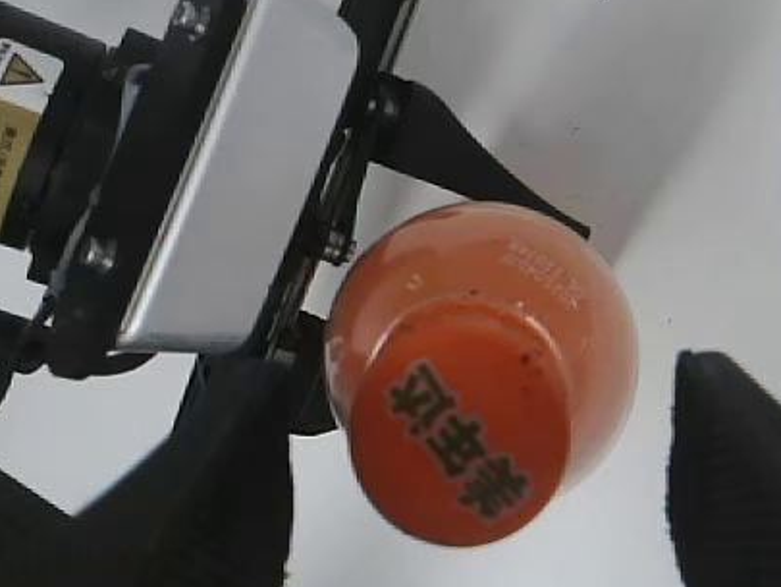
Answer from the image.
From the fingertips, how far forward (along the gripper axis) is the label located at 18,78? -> 4.5 inches.
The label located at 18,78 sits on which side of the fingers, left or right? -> Left.
